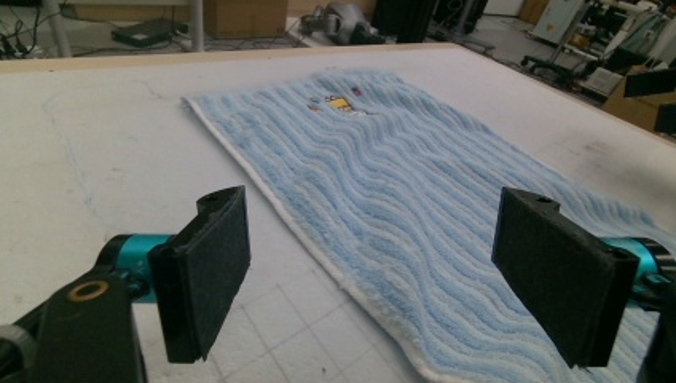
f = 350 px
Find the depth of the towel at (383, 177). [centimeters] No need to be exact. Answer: The depth is 26 cm.
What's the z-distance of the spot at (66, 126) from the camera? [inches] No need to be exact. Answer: It's about 9 in away.
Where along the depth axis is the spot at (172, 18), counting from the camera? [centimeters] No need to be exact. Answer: That's 206 cm.
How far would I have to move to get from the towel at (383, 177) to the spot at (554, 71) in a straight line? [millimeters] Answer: Just about 3616 mm.
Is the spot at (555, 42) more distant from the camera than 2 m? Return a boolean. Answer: True
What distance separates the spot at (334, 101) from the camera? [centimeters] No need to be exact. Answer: Roughly 35 cm.
